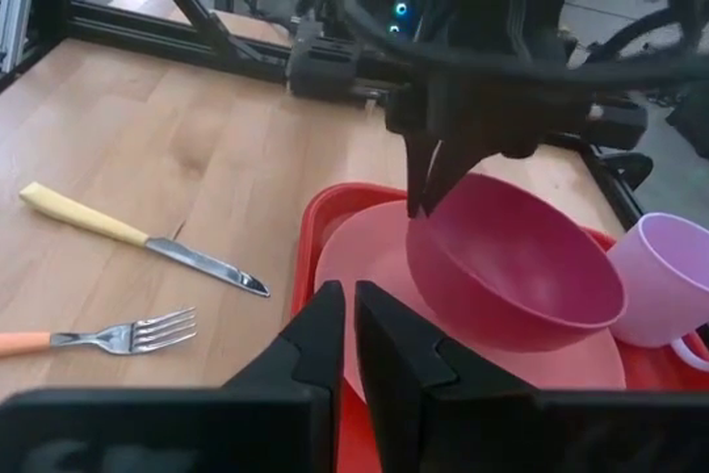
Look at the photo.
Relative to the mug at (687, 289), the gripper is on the left.
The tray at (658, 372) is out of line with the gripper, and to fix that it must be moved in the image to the left.
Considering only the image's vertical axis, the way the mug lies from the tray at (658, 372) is up.
